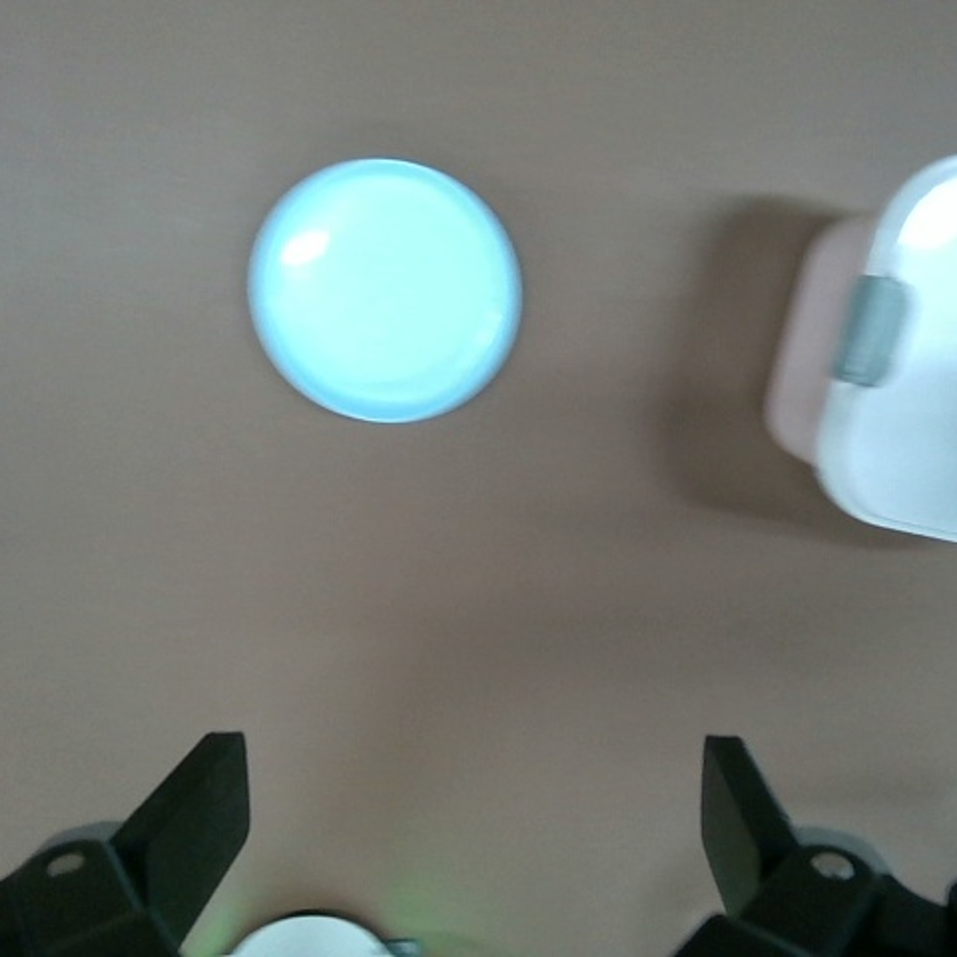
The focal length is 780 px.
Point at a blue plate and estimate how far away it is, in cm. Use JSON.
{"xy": [385, 274], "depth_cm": 56.7}
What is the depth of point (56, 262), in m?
0.540
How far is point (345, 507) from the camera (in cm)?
61.1
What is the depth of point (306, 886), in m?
0.688
